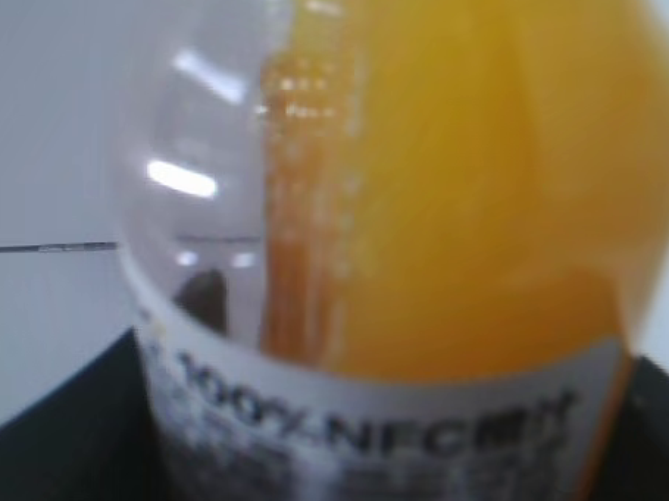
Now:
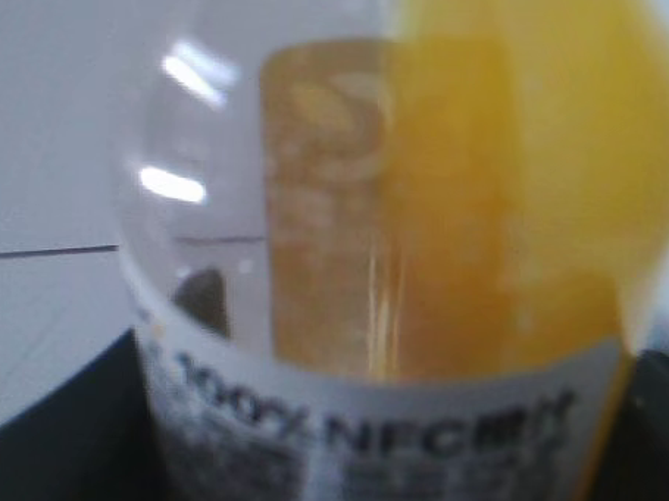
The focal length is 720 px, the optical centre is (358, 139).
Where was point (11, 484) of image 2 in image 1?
on the gripper
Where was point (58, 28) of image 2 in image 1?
out of view
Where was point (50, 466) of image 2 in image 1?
on the gripper
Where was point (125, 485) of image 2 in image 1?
on the gripper
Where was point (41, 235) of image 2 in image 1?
out of view
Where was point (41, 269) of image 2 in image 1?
out of view
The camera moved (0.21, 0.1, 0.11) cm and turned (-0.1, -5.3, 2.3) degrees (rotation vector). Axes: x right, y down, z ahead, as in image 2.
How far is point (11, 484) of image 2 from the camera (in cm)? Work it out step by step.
Same point in image 1: it moves with the camera, so can't triangulate
Estimated depth ~ 6.5 cm
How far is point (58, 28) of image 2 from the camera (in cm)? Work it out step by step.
Same point in image 1: out of view, so can't triangulate
Estimated depth ~ 40.2 cm
